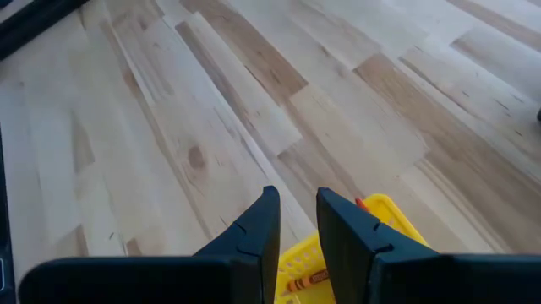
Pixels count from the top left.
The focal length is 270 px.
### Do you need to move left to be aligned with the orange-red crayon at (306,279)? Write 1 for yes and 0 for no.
0

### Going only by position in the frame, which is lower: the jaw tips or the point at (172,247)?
the point at (172,247)

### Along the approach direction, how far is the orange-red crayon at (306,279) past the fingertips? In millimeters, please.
76

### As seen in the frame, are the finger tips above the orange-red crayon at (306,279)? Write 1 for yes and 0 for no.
1

